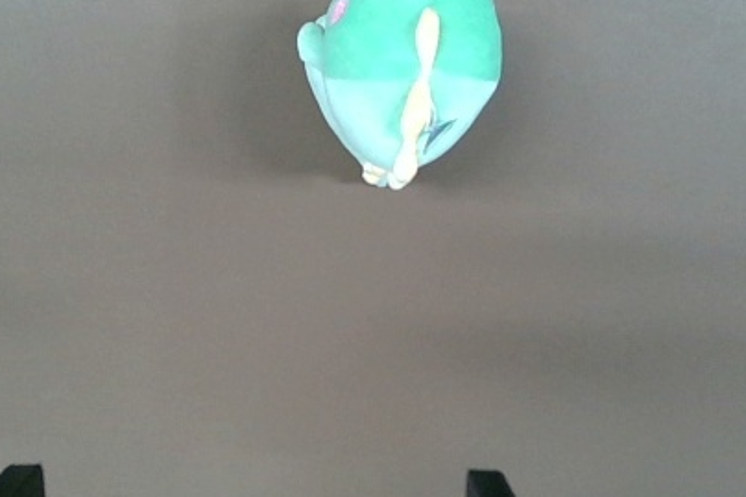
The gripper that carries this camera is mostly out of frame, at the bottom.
1. Project the fingertip-to-plush vector onto the approach axis: how long is it in cm?
roughly 23.0 cm
2. What's the tool-frame vertical offset between the gripper's line and the plush in cm?
12.3 cm up
3. How far to the side of the end effector does the plush lie in cm?
6.2 cm to the right
